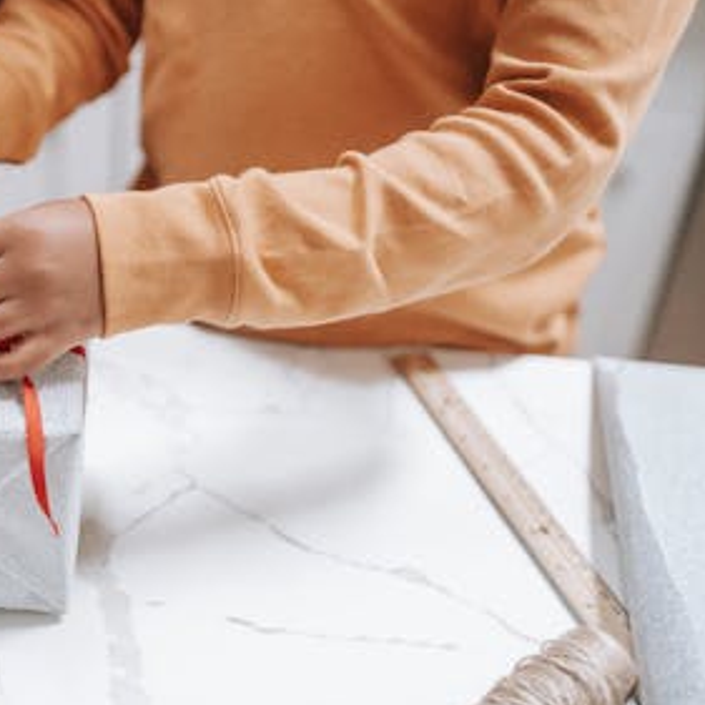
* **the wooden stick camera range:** 84.9 centimetres
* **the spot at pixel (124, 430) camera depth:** 89.7 centimetres
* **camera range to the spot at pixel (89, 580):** 80.8 centimetres
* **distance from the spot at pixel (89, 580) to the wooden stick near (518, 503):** 21.7 centimetres
